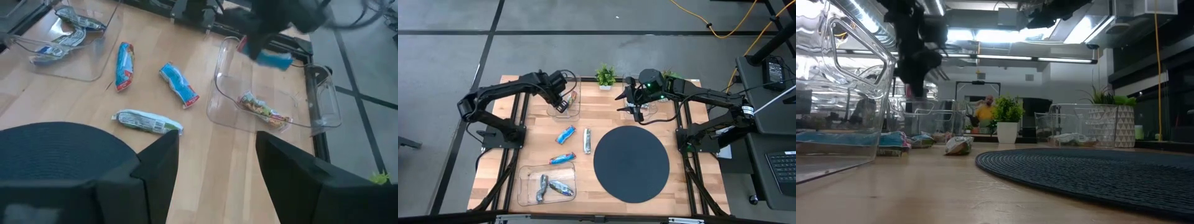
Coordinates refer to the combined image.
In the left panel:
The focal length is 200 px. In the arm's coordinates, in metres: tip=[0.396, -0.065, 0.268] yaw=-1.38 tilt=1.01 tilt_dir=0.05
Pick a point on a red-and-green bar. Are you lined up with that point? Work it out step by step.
Red-and-green bar: at (264, 109)
Spot straight below the gripper: (166, 220)
Offset right in the image ≈ 0.201 m
Offset up in the image ≈ 0.232 m
Image right, in the arm's axes = (cos(yaw), sin(yaw)) = (cos(-1.38), sin(-1.38)) = (0.190, -0.982)
Image up, in the arm's axes = (-sin(yaw), cos(yaw)) = (0.982, 0.190)
Move = offset right * image right + offset up * image up = 0.201 * (0.190, -0.982) + 0.232 * (0.982, 0.190) = (0.266, -0.153) m
Target = tip + move = (0.396, -0.065) + (0.266, -0.153) = (0.662, -0.218) m
Distance to move = sqrt(0.266^2 + (-0.153)^2) = 0.307 m
Lined up (within 0.02 m)? 0.307 >= 0.02, so no
